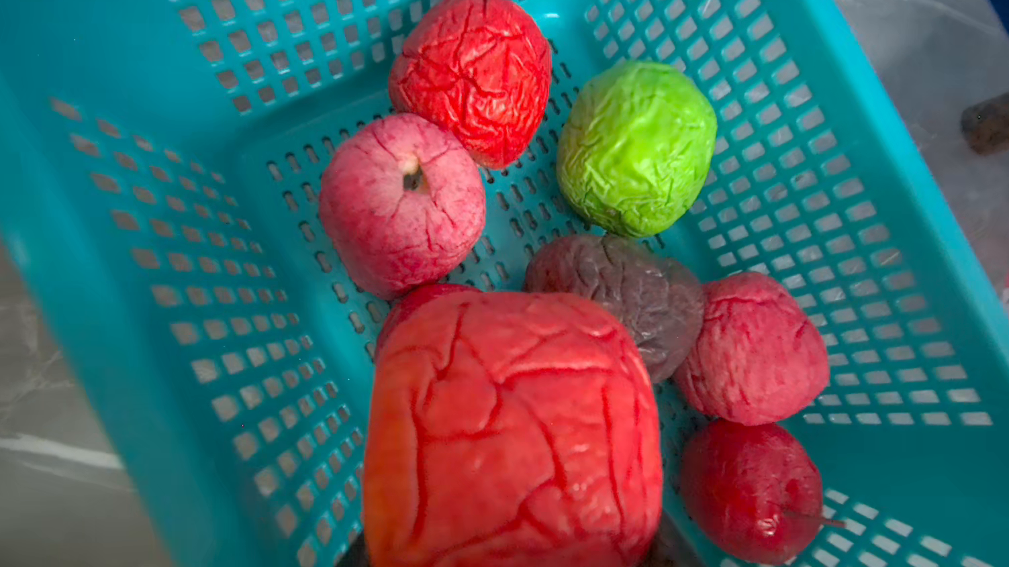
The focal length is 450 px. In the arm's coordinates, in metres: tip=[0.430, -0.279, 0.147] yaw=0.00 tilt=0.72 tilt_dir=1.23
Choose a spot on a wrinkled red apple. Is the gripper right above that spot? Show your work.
Wrinkled red apple: pixel (512, 459)
Spot straight below the gripper: (523, 523)
Gap right in the image ≈ -0.010 m
Gap up in the image ≈ 0.017 m
Image right, in the arm's axes = (cos(yaw), sin(yaw)) = (cos(0.00), sin(0.00)) = (1.000, 0.000)
Image up, in the arm's axes = (-sin(yaw), cos(yaw)) = (0.000, 1.000)
Move = gap right × image right + gap up × image up = -0.010 × (1.000, 0.000) + 0.017 × (0.000, 1.000) = (-0.010, 0.017) m
New position = tip + move = (0.430, -0.279) + (-0.010, 0.017) = (0.420, -0.262) m
Distance to move = √((-0.010)² + 0.017²) = 0.01972 m
Lined up (within 0.02 m)? 0.01972 < 0.02, so yes
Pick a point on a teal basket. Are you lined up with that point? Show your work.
Teal basket: pixel (101, 292)
Spot straight below the gripper: (523, 523)
Gap right in the image ≈ -0.090 m
Gap up in the image ≈ 0.046 m
Image right, in the arm's axes = (cos(yaw), sin(yaw)) = (cos(0.00), sin(0.00)) = (1.000, 0.000)
Image up, in the arm's axes = (-sin(yaw), cos(yaw)) = (0.000, 1.000)
Move = gap right × image right + gap up × image up = -0.090 × (1.000, 0.000) + 0.046 × (0.000, 1.000) = (-0.090, 0.046) m
New position = tip + move = (0.430, -0.279) + (-0.090, 0.046) = (0.340, -0.233) m
Distance to move = √((-0.090)² + 0.046²) = 0.101 m
Lined up (within 0.02 m)? 0.101 ≥ 0.02, so no
